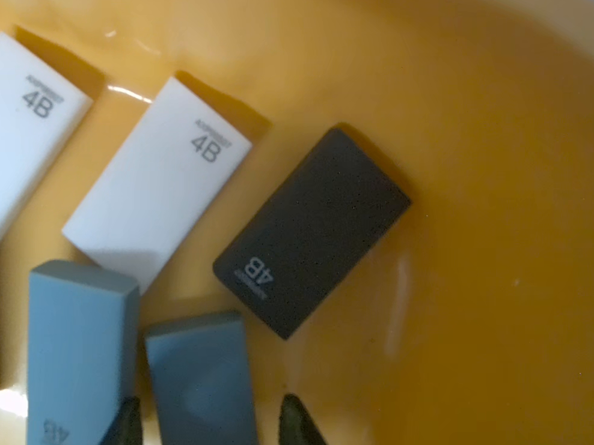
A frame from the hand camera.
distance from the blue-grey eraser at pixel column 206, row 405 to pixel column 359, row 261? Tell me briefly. ~4.9cm
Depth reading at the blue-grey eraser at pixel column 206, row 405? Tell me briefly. 9.7cm or so.
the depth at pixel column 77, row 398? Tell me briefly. Close to 8.7cm.
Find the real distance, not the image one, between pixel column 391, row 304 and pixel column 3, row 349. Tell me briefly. About 10.1cm, straight-line.
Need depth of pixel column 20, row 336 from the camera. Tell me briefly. About 9.4cm from the camera.
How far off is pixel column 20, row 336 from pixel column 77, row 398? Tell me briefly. Estimated: 2.4cm.
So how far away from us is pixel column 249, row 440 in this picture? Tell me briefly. 10.1cm.
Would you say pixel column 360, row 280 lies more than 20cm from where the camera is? no
